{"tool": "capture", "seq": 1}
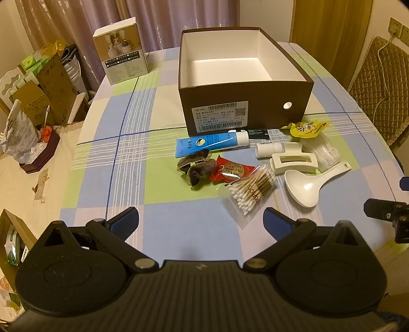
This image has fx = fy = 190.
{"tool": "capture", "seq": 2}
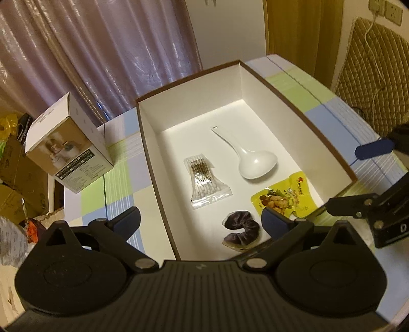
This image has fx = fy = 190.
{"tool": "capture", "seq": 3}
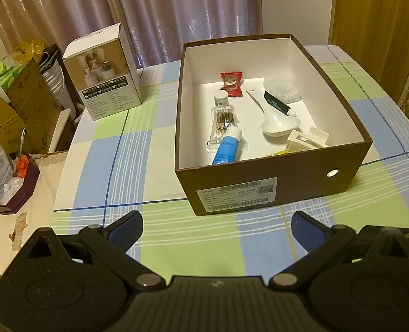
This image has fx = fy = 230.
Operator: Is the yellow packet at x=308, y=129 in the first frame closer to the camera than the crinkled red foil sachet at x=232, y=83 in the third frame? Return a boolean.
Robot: True
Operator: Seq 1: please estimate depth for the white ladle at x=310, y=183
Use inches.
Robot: 11.0 inches.
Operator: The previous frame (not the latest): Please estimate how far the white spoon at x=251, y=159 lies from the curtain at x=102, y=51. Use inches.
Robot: 49.3 inches.
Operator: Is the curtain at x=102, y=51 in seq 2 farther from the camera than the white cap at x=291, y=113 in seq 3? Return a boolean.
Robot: True
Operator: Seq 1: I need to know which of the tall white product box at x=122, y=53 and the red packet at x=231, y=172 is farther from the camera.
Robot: The tall white product box.
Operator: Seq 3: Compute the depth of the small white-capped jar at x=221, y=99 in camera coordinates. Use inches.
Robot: 16.9 inches.
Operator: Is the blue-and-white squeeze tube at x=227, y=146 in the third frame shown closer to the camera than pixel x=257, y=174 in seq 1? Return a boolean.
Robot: False
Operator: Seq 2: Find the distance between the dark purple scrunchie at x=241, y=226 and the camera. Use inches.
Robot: 10.9 inches.
